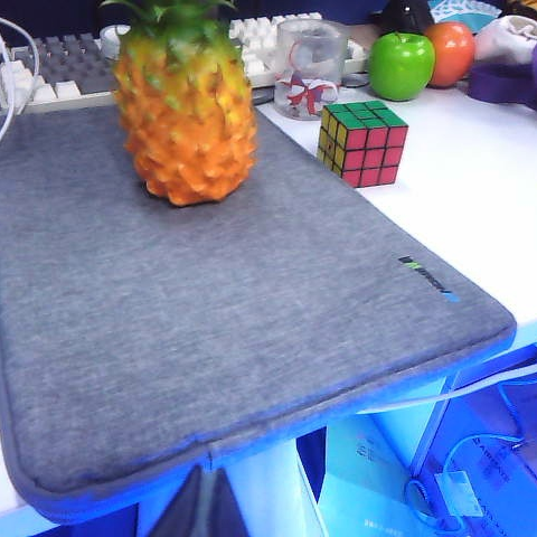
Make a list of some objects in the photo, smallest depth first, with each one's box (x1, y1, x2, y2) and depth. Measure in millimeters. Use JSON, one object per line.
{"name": "pineapple", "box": [104, 0, 256, 206], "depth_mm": 327}
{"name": "rubik's cube", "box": [318, 101, 408, 188], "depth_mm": 431}
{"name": "clear plastic cup", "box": [273, 19, 348, 120], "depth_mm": 533}
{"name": "green apple", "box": [368, 32, 435, 101], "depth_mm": 598}
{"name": "red apple", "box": [424, 21, 475, 87], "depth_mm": 630}
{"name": "cardboard box", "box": [319, 415, 434, 537], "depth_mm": 851}

